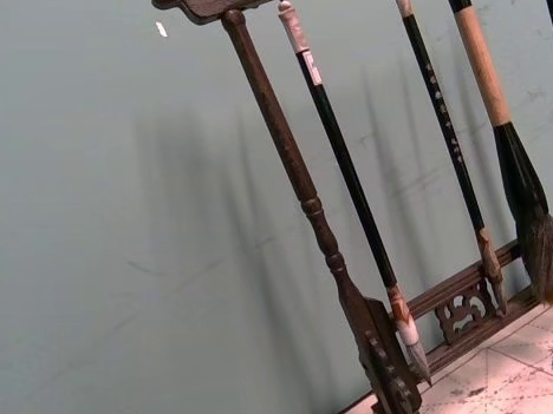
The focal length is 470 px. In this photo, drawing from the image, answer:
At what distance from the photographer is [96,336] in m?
0.368

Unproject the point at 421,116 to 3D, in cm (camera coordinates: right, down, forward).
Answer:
(13.2, -8.2, 41.7)

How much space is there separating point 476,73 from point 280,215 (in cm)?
18.6

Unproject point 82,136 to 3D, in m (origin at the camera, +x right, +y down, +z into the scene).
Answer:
(-0.140, -0.051, 0.350)

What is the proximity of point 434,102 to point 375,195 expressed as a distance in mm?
121

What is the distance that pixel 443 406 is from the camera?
0.287 meters

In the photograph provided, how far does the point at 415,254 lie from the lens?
1.396ft

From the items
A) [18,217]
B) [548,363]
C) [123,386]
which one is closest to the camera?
[548,363]

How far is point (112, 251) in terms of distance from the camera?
365 mm

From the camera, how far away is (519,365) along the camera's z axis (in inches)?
11.24

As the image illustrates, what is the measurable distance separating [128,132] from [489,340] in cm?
30.4

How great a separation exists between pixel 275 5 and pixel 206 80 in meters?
0.082

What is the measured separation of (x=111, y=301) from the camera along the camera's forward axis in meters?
0.368

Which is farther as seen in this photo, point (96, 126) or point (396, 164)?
point (396, 164)

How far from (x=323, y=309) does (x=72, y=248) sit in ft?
0.684

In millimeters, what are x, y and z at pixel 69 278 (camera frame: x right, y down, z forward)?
(-155, 54, 359)

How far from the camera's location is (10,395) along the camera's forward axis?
1.168ft

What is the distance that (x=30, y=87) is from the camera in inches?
13.31

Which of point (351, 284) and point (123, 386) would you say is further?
point (123, 386)

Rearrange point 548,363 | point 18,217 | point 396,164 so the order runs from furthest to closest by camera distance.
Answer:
point 396,164
point 18,217
point 548,363

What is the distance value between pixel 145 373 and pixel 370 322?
0.676 ft

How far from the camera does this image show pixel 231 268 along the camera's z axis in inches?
15.36
